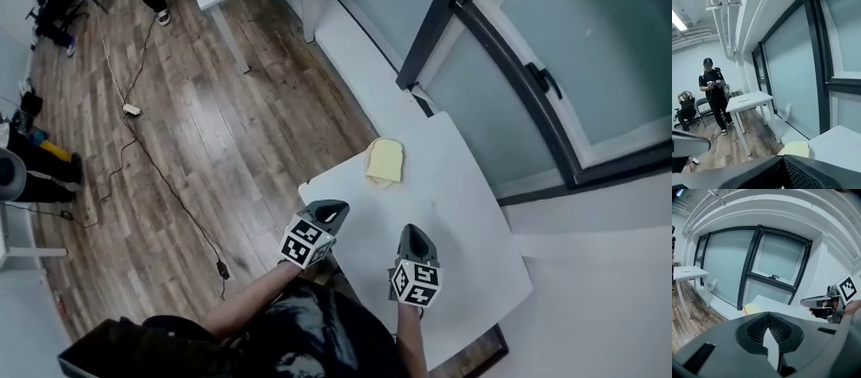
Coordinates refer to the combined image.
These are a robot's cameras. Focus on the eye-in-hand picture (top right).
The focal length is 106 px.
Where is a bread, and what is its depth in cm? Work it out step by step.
Position in the image: (795, 148)
Edge pixels: (783, 147), (809, 149)
Size in pixels = √((809 - 783)² + (149 - 147)²) = 26 px
Real size ≈ 10.5 cm
Depth = focal length · real size / size in pixels = 106 · 10.5 / 26 = 42.8 cm
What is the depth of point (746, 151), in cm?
140.1
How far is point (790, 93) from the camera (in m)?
1.683
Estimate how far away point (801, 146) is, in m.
0.414
